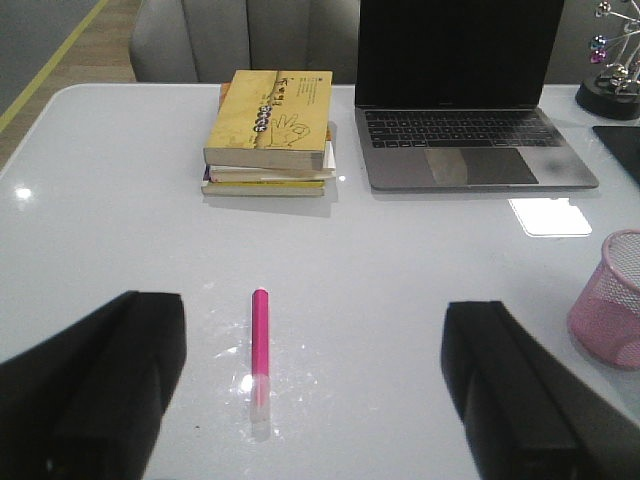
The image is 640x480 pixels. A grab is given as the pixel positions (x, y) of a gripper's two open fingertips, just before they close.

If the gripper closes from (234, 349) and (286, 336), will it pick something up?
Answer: Yes

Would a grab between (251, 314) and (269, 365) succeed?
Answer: No

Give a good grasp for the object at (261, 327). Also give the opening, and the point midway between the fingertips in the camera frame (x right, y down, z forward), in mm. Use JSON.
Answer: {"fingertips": [[240, 335], [279, 333]], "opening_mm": 37, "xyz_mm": [-57, 110, 463]}

